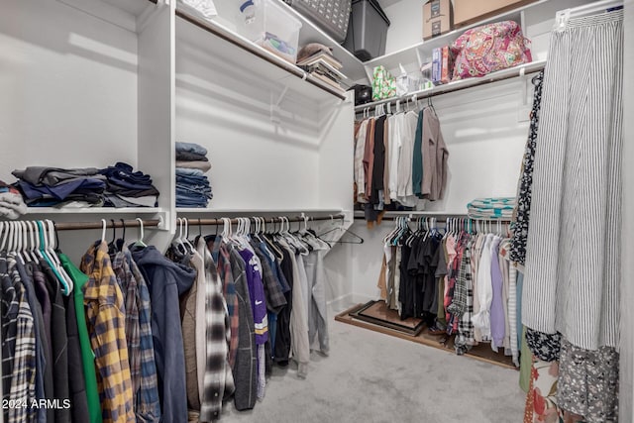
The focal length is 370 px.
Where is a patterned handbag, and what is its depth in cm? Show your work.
Pixel: (489, 50)
Edge pixels: (454, 61), (527, 39)
Apparent span = √((527 - 454)² + (61 - 39)²) = 76 px
Physical span ≈ 50.0 cm
Depth = focal length × physical span / apparent span = 370 × 50.0 / 76 = 243.4 cm
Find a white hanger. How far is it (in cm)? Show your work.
Pixel: (56, 259)
Edge pixels: (46, 220), (68, 293)
Apparent span = √((68 - 46)² + (293 - 220)²) = 76 px
Physical span ≈ 29.4 cm
Depth = focal length × physical span / apparent span = 370 × 29.4 / 76 = 143.1 cm
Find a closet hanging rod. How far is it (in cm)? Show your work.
Pixel: (460, 84)
Edge pixels: (355, 110), (545, 64)
Apparent span = √((545 - 355)² + (110 - 64)²) = 195 px
Physical span ≈ 125.3 cm
Depth = focal length × physical span / apparent span = 370 × 125.3 / 195 = 237.7 cm
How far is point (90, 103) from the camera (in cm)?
183.2
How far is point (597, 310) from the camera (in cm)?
110.6
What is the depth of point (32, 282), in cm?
136.2
